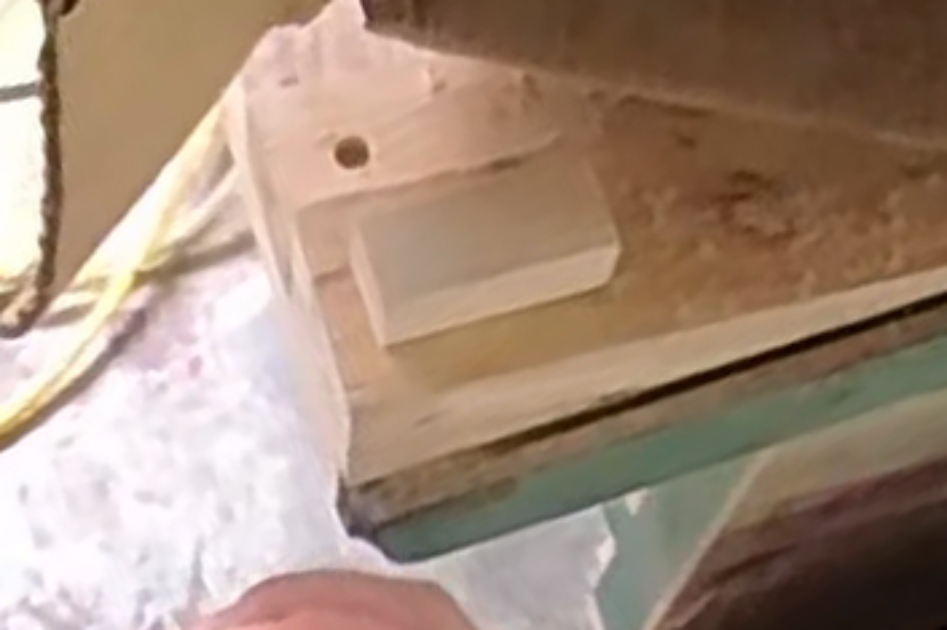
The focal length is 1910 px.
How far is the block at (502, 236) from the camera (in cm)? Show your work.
Edges: (355, 283), (610, 210)
Actual span ≈ 6.4 cm
Span in the image = √((610 - 355)² + (283 - 210)²) = 265 px
Distance = focal length × actual span / span in the image = 1910 × 6.4 / 265 = 46.1 cm
